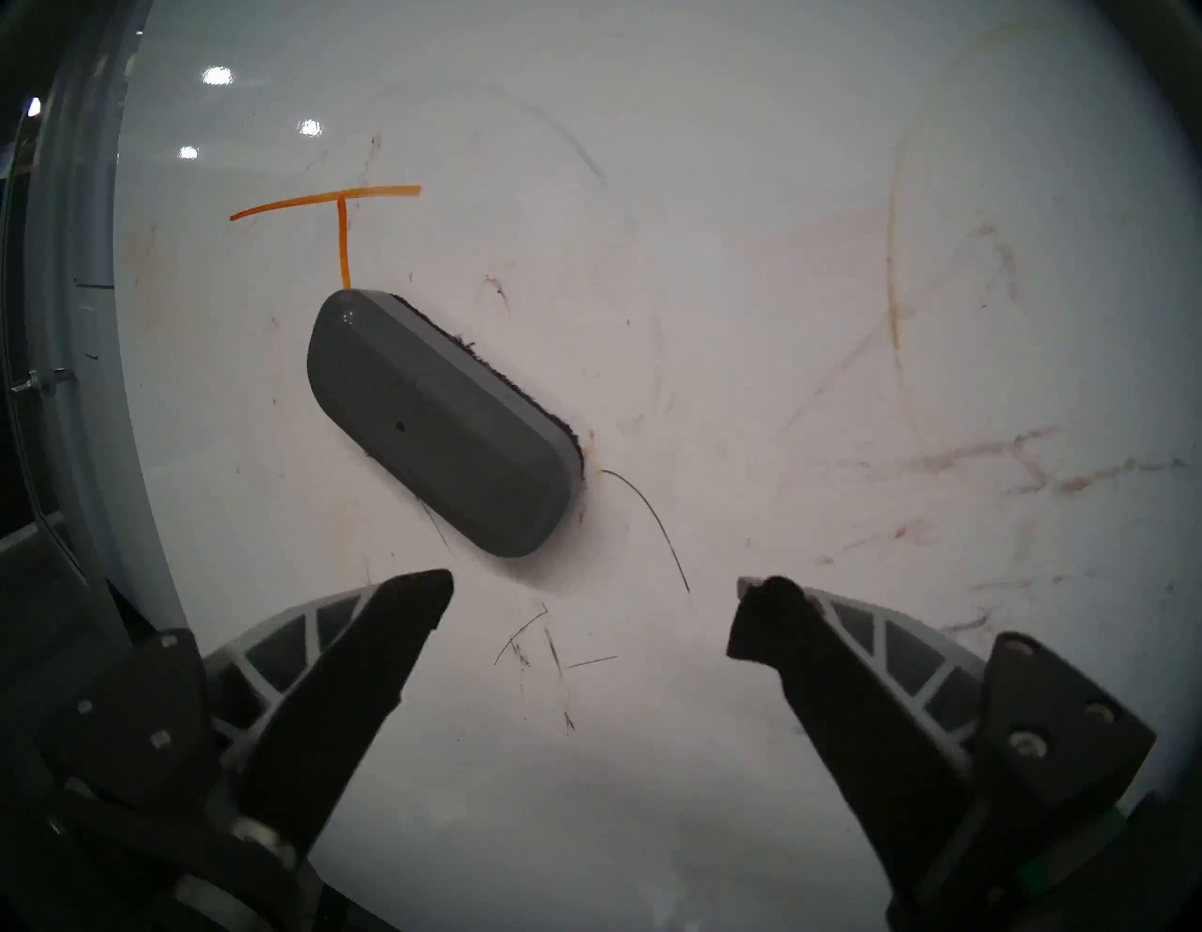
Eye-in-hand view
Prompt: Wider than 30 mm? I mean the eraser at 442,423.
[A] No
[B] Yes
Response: B

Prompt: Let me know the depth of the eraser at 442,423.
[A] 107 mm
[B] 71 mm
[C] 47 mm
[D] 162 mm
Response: D

